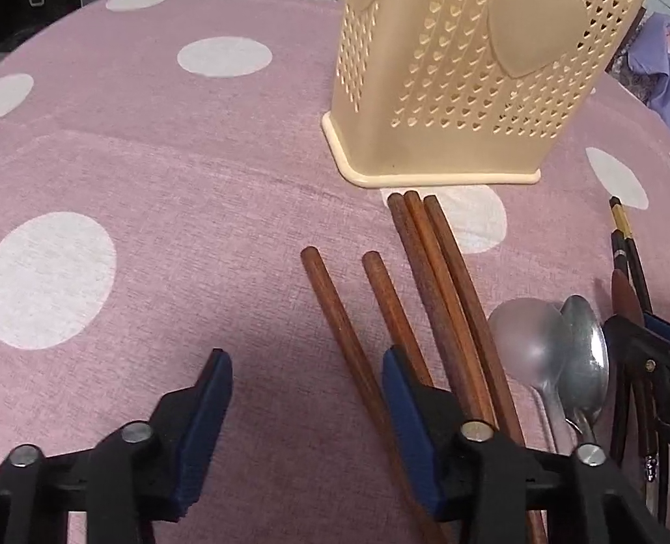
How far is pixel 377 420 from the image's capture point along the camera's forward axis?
0.422 ft

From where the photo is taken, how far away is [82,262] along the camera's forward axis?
0.465 feet

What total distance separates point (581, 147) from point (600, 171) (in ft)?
0.090

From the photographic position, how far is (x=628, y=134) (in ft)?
1.037

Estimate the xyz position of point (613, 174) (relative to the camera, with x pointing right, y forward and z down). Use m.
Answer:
(0.225, 0.256, -0.075)

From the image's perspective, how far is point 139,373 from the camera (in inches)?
4.86

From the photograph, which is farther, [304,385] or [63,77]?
[63,77]

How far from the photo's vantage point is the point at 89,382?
4.61 inches

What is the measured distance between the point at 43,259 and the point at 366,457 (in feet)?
0.497

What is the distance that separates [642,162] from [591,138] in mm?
74

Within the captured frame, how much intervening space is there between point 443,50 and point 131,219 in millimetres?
149

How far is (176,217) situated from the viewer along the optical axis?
0.163 meters

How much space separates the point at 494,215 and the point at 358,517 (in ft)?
0.516

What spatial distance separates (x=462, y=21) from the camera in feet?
0.403

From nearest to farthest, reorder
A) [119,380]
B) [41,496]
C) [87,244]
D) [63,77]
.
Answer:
[41,496], [119,380], [87,244], [63,77]

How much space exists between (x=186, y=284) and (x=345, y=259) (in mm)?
65

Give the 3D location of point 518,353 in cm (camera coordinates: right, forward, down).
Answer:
(7.6, 15.1, 3.4)

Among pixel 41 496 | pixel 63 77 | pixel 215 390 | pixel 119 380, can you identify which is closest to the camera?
pixel 41 496

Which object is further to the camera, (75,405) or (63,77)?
(63,77)

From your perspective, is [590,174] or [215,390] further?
[590,174]

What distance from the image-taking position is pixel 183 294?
14.3 centimetres

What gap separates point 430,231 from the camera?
17.3cm

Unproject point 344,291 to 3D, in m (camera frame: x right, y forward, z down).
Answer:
(0.004, 0.157, 0.008)
